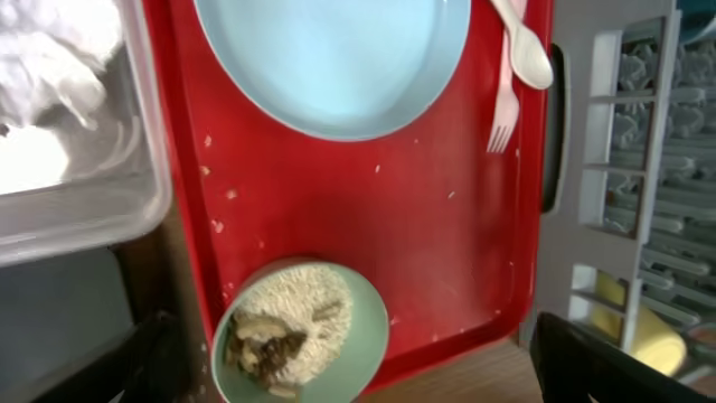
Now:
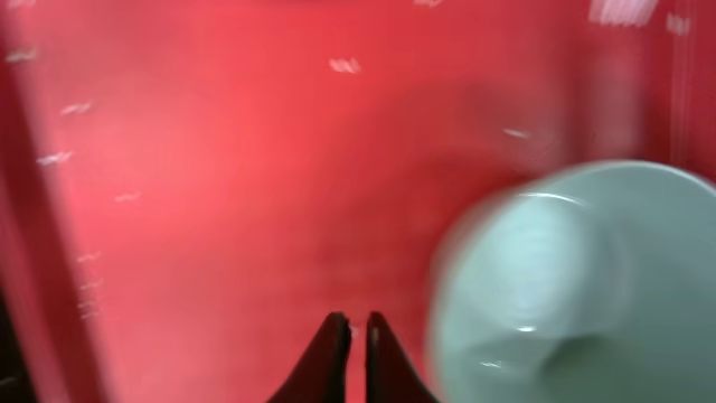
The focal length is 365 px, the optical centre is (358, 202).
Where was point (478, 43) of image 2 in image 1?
[438, 158]
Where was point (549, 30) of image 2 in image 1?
[469, 151]
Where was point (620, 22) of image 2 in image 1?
[498, 147]
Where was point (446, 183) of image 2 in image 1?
[421, 227]
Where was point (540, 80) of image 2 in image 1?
[464, 175]
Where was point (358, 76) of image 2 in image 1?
[382, 176]
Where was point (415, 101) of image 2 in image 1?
[408, 187]
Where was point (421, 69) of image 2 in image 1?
[411, 172]
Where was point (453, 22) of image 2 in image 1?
[427, 148]
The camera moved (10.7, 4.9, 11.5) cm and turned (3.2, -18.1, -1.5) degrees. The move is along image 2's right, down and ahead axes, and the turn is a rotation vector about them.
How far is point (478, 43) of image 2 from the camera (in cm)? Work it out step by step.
In image 1: (438, 158)
Lens distortion: small
With the camera's turn undone = (438, 158) rotated by (-3.2, 18.1, 1.5) degrees = (573, 178)
Parallax in y = 178 - 43 = 135 px
Pixels from centre = 178 - 202 = -24 px
Depth = (focal length · move down - pixels from centre · move ahead) / parallax = (365 · 4.9 - (-24) · 11.5) / 135 = (1788.5 - (-276)) / 135 = 2064.5 / 135 = 15.3 cm
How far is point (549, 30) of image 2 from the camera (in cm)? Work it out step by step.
In image 1: (469, 151)
Lens distortion: small
With the camera's turn undone = (469, 151) rotated by (-3.2, 18.1, 1.5) degrees = (614, 170)
Parallax in y = 170 - 30 = 140 px
Pixels from centre = 170 - 202 = -32 px
Depth = (focal length · move down - pixels from centre · move ahead) / parallax = (365 · 4.9 - (-32) · 11.5) / 140 = (1788.5 - (-368)) / 140 = 2156.5 / 140 = 15.4 cm
